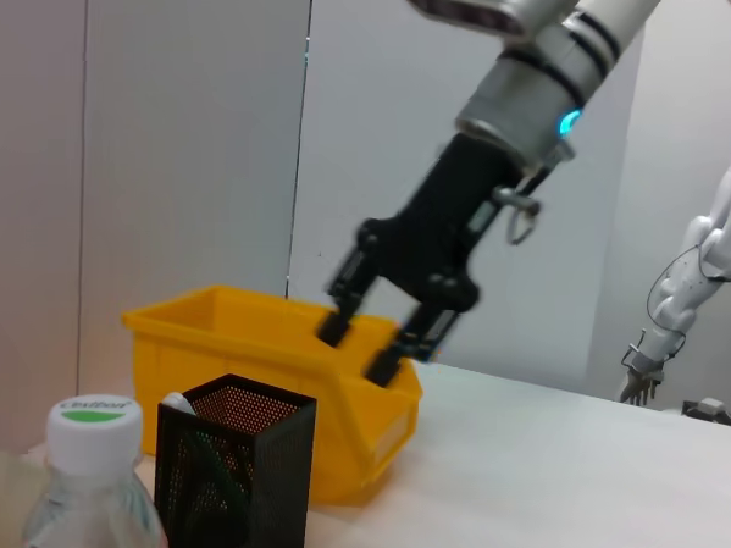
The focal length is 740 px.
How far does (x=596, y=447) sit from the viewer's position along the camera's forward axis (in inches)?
28.67

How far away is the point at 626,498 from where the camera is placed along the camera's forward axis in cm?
62.9

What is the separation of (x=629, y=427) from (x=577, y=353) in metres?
0.152

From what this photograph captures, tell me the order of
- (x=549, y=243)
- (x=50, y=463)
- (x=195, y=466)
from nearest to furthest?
(x=50, y=463)
(x=195, y=466)
(x=549, y=243)

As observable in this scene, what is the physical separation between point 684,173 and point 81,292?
7.826ft

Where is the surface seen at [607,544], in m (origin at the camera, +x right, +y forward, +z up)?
(0.177, 0.552, -0.199)

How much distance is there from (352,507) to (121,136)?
364mm

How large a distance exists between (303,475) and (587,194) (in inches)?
22.13

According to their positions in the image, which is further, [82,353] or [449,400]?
[449,400]

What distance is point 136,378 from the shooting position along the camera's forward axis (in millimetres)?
591

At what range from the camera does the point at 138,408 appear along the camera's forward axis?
0.263 meters

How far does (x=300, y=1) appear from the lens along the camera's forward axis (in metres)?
0.912

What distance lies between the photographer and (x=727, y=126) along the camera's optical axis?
2522mm

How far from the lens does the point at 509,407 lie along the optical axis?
811 millimetres

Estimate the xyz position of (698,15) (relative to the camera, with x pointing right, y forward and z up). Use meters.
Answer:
(1.096, 2.497, 0.853)

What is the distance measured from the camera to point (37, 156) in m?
0.554

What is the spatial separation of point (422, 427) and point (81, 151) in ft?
1.312

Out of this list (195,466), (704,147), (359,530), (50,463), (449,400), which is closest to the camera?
(50,463)

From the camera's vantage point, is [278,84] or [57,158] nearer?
[57,158]

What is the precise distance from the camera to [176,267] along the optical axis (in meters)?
0.748

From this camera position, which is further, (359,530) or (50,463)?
(359,530)

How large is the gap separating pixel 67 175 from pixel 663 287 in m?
1.835

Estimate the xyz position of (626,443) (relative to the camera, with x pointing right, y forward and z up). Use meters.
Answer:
(0.257, 0.743, -0.168)
